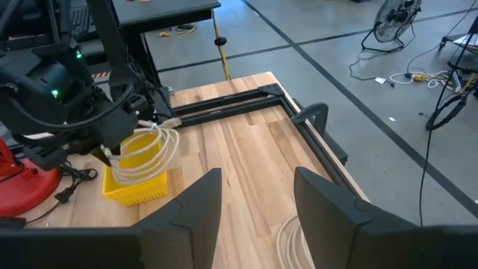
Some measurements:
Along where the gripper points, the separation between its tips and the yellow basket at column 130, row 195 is 0.288 m.
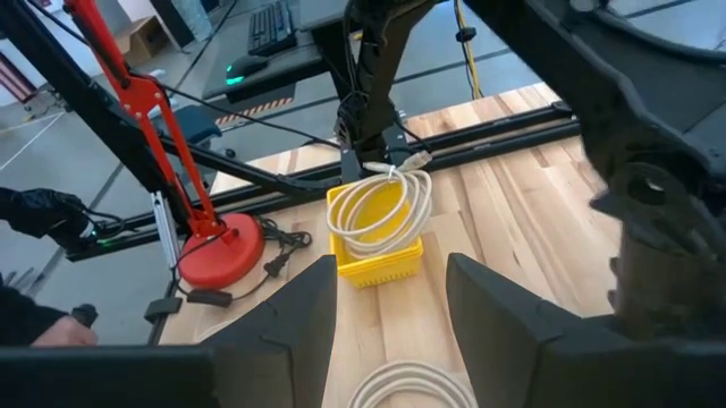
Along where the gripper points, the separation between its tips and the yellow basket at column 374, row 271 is 0.315 m.
